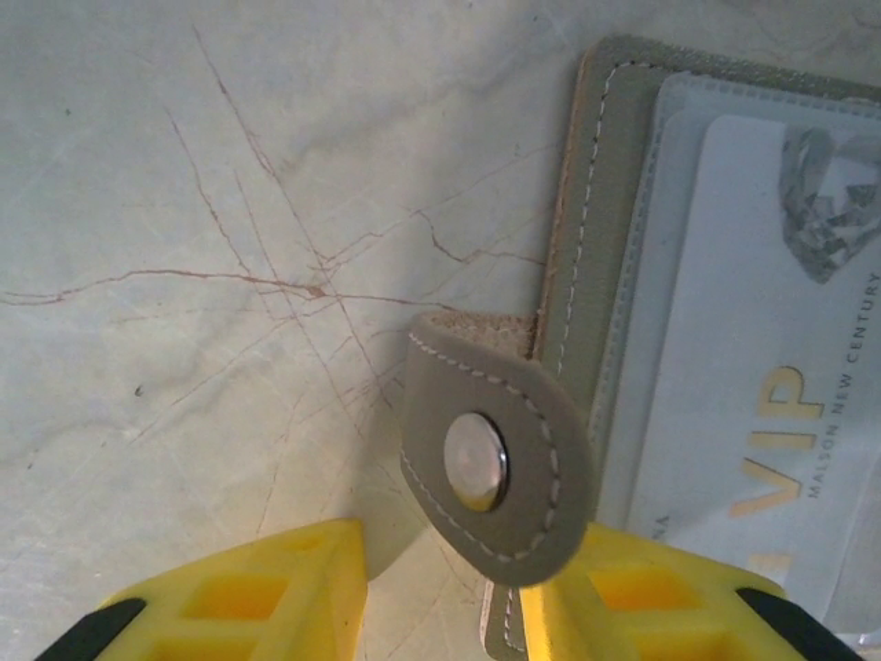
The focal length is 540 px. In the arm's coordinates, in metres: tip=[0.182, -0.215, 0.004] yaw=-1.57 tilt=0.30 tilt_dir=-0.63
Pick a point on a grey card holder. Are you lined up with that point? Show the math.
Grey card holder: pixel (540, 375)
Going straight down, the gripper lands at: (437, 536)
Offset right in the picture ≈ 0.003 m
Offset up in the picture ≈ 0.039 m
Picture right, in the arm's axes = (cos(yaw), sin(yaw)) = (cos(-1.57), sin(-1.57)) = (0.001, -1.000)
Picture up, in the arm's axes = (-sin(yaw), cos(yaw)) = (1.000, 0.001)
Move = offset right × picture right + offset up × picture up = 0.003 × (0.001, -1.000) + 0.039 × (1.000, 0.001) = (0.039, -0.003) m
Goal = tip + move = (0.182, -0.215) + (0.039, -0.003) = (0.221, -0.218) m
Distance to move = √(0.039² + (-0.003)²) = 0.039 m
Lined up (within 0.02 m)? 0.039 ≥ 0.02, so no
